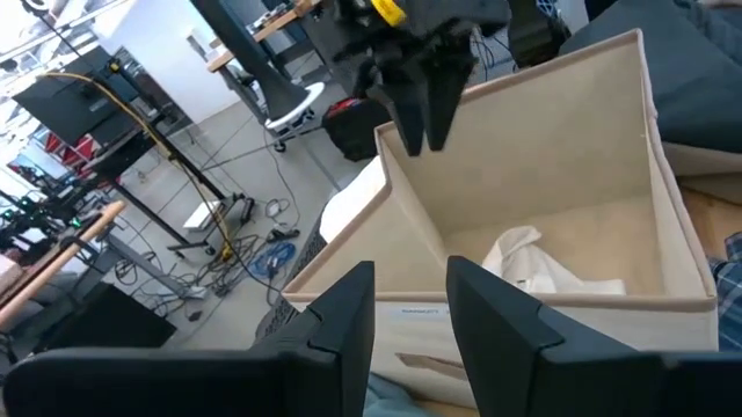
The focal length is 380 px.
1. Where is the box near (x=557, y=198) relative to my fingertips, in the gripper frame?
23 centimeters to the right, 9 centimeters down and 36 centimeters forward.
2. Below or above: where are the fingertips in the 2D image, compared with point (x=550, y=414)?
Above.
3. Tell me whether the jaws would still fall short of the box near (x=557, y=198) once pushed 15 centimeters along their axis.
Yes.
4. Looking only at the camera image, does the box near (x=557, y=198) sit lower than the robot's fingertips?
No.
